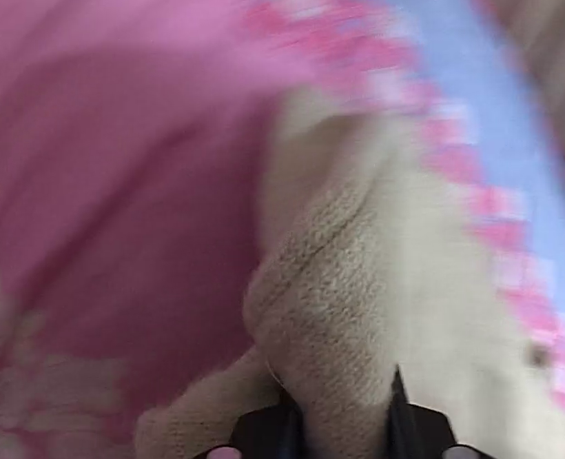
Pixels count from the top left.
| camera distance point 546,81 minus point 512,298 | 10.5 cm |
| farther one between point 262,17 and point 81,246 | point 262,17 |
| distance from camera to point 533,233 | 35.8 cm |
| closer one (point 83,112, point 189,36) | point 83,112 |
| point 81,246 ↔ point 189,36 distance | 11.2 cm |
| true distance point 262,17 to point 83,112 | 11.3 cm |
